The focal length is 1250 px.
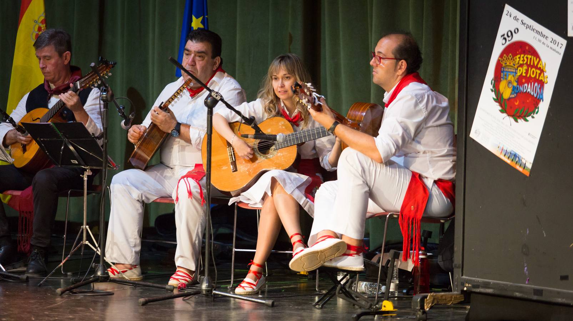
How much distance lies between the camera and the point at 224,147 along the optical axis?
7.38 metres

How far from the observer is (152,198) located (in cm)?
796

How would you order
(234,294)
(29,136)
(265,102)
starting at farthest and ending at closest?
(29,136)
(265,102)
(234,294)

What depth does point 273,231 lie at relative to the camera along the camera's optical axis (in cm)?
684

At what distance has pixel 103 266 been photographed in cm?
636

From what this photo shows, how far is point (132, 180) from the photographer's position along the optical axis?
7.89 m

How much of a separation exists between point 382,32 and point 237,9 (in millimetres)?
1873

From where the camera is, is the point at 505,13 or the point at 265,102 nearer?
the point at 505,13

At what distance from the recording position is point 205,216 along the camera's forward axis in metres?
7.49

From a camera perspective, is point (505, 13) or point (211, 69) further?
point (211, 69)

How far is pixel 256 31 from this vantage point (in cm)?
1027

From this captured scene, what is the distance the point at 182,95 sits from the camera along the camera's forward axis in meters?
8.20

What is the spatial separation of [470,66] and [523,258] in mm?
876

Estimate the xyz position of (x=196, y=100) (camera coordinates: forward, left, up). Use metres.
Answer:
(8.30, 0.60, 0.40)

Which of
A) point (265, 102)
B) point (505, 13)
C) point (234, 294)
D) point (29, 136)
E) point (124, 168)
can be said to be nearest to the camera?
point (505, 13)

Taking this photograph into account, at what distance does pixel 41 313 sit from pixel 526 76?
91.8 inches

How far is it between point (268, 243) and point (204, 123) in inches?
57.4

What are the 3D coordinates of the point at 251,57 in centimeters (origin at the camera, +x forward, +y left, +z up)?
(1027, 29, 85)

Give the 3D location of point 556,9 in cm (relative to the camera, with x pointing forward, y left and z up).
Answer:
(458, -99, 55)

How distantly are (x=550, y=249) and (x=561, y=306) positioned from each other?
0.71ft

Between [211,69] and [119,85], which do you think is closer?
[211,69]

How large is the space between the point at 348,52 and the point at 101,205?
326 cm

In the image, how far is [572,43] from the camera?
14.7 feet
